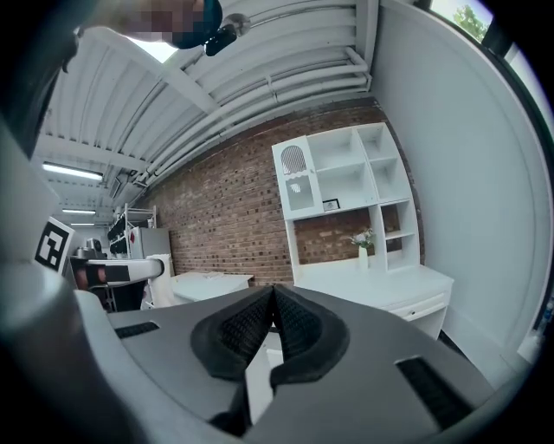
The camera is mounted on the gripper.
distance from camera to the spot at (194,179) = 1.74 m
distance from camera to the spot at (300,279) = 1.00 m
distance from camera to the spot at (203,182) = 1.67 m
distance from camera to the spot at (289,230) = 1.02 m
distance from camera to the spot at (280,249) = 1.31 m
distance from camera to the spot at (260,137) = 1.42 m
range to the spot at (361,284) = 0.71 m
